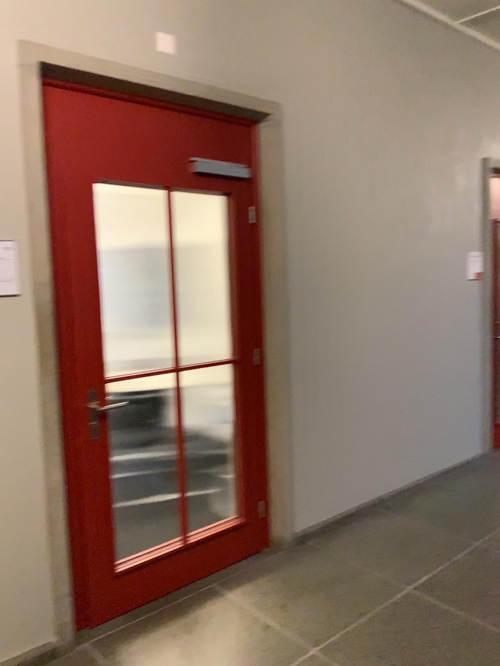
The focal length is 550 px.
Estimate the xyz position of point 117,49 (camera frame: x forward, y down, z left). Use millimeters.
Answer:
(2367, -1183, 563)

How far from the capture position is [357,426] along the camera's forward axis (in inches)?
141

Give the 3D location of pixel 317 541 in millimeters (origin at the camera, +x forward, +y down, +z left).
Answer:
(3213, 1252, -399)

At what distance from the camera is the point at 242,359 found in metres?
3.00

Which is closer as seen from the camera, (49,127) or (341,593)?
(49,127)

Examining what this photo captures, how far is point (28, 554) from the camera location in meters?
2.21

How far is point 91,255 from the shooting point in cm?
238

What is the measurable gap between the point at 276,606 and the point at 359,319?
1.77 m

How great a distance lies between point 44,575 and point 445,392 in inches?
125

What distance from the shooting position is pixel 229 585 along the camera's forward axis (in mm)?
2760

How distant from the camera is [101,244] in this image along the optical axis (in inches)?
94.8

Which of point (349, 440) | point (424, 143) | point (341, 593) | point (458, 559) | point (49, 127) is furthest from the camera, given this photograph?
point (424, 143)

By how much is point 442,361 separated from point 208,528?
2329 millimetres

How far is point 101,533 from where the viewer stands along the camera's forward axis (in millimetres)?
2480

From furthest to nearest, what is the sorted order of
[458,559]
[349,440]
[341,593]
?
[349,440] → [458,559] → [341,593]

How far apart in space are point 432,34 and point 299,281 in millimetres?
2273

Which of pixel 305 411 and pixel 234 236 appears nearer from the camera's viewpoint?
pixel 234 236

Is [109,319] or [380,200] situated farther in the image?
[380,200]

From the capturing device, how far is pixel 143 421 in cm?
397

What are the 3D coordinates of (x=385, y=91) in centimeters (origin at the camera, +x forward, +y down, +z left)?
(364, -154, -90)

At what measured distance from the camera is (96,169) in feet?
7.87

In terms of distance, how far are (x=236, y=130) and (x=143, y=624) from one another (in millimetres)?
2470

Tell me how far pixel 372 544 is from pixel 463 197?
109 inches
